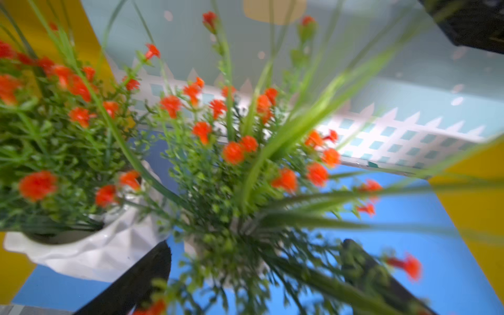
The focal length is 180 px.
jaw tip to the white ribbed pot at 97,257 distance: 11 cm
